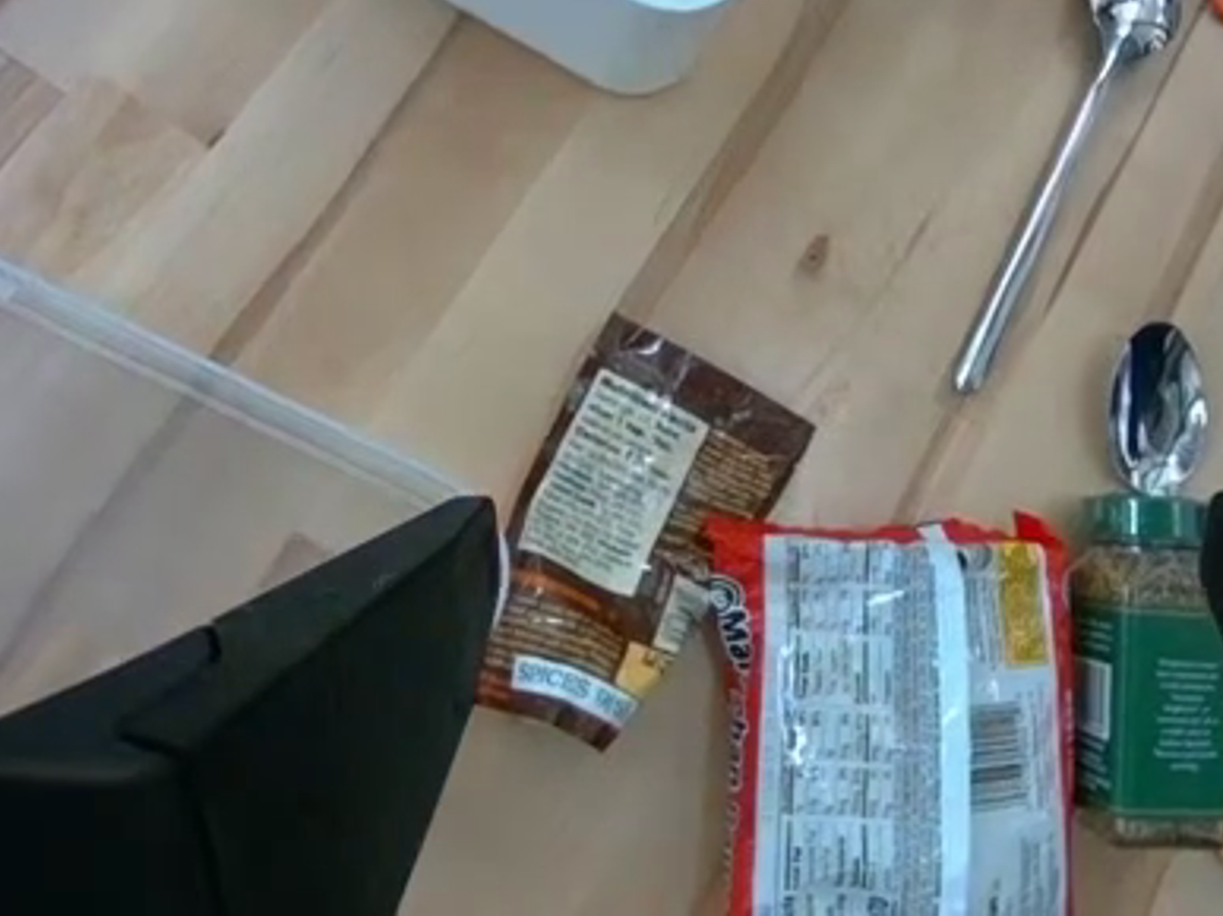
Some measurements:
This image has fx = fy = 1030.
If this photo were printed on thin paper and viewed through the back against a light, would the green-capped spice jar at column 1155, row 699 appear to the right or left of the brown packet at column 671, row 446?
Left.
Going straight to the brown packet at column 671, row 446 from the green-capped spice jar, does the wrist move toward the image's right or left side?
Left.
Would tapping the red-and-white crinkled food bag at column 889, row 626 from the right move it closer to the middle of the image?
Yes.
